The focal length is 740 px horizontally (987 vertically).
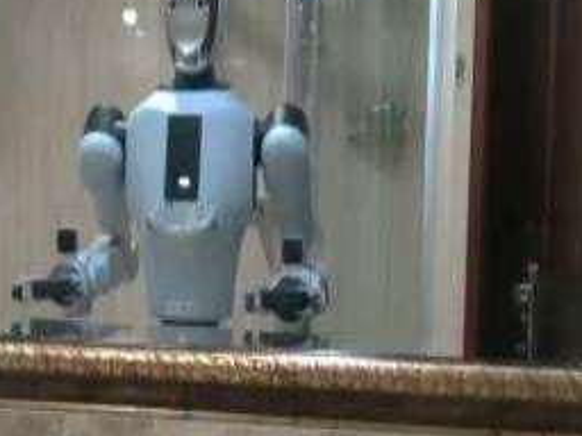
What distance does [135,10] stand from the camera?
314.1 centimetres

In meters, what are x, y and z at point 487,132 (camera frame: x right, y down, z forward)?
(0.460, -0.148, 1.865)

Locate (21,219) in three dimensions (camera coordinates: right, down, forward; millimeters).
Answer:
(-1131, 1, 3027)

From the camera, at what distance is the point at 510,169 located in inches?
73.38

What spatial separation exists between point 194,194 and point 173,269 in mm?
131

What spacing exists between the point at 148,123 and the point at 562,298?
912mm

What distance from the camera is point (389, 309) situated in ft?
9.38

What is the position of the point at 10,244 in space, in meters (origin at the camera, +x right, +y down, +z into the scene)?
(-1.177, 0.079, 3.012)

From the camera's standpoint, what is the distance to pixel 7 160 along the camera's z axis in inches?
120.67

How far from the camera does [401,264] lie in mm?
2759

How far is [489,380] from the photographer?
2.315 ft

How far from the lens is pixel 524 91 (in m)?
1.87

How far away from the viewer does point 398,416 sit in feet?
2.38

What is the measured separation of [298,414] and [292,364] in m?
0.04

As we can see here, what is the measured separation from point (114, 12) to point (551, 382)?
2.73 metres

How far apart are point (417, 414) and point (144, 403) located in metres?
0.27

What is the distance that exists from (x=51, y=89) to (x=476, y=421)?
107.05 inches

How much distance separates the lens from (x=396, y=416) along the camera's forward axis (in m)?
0.72
